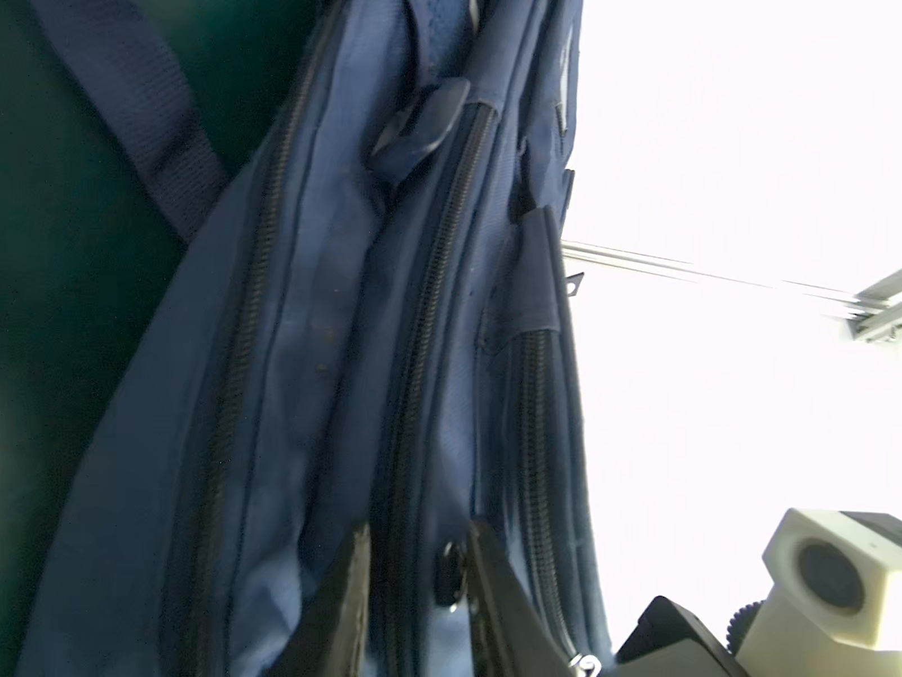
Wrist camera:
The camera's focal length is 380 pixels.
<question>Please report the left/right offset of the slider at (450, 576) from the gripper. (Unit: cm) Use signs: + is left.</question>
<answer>-0.7</answer>
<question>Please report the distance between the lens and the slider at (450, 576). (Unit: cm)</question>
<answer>9.1</answer>
